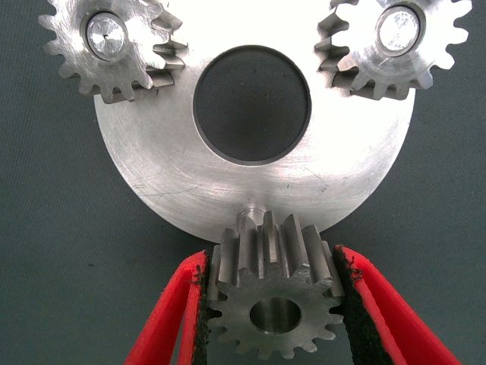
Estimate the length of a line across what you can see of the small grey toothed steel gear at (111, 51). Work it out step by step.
Real span ≈ 4.1 cm
Endpoints: (47, 51), (174, 51)
Apparent span = 174 − 47 = 127 px
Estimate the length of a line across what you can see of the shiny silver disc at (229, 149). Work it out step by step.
Real span ≈ 10.5 cm
Endpoints: (172, 222), (321, 34)
Apparent span = √((321 − 172)² + (222 − 34)²) = 240 px
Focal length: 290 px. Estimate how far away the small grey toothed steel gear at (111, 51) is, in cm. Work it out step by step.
Distance = focal length × real span / apparent span = 290 × 4.1 / 127 = 9.4 cm
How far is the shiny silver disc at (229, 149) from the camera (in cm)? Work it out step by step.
Distance = focal length × real span / apparent span = 290 × 10.5 / 240 = 12.7 cm
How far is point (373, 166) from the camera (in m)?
0.131
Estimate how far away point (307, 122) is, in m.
0.126
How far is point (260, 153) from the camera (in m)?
0.135
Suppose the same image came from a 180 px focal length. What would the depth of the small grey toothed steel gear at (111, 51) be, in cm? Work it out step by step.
Distance = focal length × real span / apparent span = 180 × 4.1 / 127 = 5.8 cm
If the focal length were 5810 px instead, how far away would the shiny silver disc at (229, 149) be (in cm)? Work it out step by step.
Distance = focal length × real span / apparent span = 5810 × 10.5 / 240 = 254.2 cm
